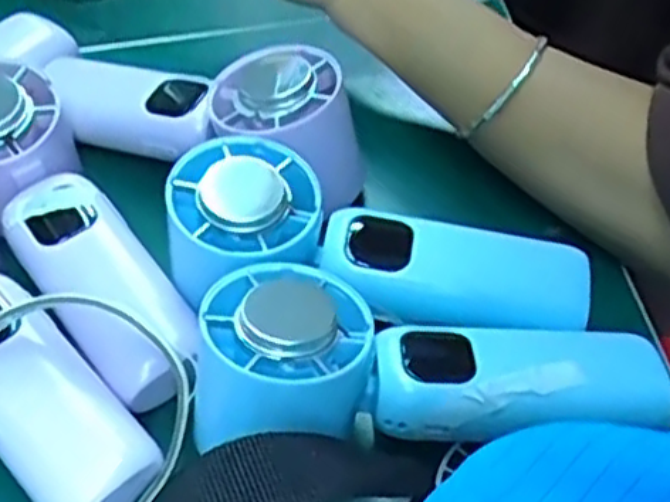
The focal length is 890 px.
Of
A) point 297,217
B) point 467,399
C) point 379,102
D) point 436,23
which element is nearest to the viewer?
point 467,399

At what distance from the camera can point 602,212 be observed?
0.338 meters

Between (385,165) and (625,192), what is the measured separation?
0.131 meters

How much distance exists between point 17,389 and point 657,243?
0.234 m

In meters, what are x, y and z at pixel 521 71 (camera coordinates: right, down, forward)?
(0.071, -0.068, 0.335)

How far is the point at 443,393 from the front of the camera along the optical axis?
0.277 m

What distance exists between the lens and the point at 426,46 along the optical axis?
35.3 centimetres

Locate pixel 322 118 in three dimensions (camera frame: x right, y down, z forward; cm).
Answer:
(-0.5, -5.0, 33.4)

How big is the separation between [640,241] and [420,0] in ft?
0.421

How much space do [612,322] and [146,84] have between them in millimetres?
217

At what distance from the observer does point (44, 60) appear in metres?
0.412

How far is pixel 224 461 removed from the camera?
9.15 inches

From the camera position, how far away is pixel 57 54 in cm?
41.3

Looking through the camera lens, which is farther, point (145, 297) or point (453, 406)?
point (145, 297)

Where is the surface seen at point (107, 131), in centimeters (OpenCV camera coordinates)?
(-9.5, -5.0, 37.4)

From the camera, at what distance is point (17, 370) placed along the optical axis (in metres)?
0.303

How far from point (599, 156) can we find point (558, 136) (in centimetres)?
1.8

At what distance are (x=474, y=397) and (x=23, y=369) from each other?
0.152m

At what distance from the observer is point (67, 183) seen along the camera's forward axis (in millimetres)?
344

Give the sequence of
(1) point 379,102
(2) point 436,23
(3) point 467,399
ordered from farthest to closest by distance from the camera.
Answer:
(1) point 379,102
(2) point 436,23
(3) point 467,399

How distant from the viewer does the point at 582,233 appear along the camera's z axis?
1.163 ft

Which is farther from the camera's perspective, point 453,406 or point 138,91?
point 138,91
